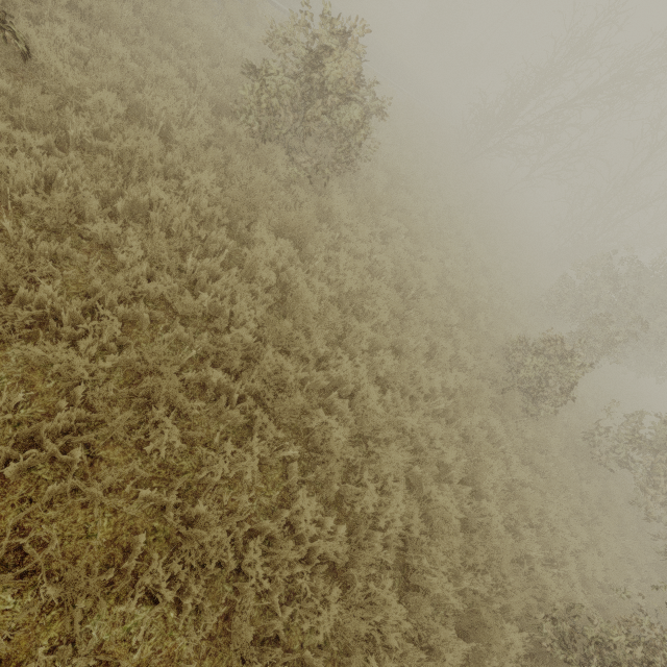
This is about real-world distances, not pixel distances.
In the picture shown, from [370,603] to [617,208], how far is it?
28689 mm

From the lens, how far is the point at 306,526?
3.79 metres

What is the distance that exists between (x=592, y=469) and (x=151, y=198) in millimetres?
12688

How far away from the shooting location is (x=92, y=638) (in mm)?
2650

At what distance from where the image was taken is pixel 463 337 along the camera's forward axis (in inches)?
334

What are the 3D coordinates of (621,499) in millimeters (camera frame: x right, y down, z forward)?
(8296, 4786, 9602)

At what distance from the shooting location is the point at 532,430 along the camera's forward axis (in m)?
8.36

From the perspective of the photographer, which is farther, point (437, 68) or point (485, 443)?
point (437, 68)

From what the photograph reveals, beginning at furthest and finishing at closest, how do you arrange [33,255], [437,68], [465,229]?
1. [437,68]
2. [465,229]
3. [33,255]

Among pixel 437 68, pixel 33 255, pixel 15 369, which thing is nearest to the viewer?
pixel 15 369

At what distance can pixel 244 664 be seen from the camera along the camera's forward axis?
296 centimetres

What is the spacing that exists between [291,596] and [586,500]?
8.98 meters

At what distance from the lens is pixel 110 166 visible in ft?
15.1

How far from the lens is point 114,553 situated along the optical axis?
2967 mm

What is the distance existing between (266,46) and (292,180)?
18.5 feet

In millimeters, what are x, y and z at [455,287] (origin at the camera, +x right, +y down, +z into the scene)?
(3695, -1399, 10062)

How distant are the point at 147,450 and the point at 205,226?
11.9 ft

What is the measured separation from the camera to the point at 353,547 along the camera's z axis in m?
4.15

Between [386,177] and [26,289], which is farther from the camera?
[386,177]

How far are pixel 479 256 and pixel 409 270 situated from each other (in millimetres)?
6652

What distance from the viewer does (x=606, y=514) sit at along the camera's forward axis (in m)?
8.79

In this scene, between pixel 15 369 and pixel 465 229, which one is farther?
pixel 465 229
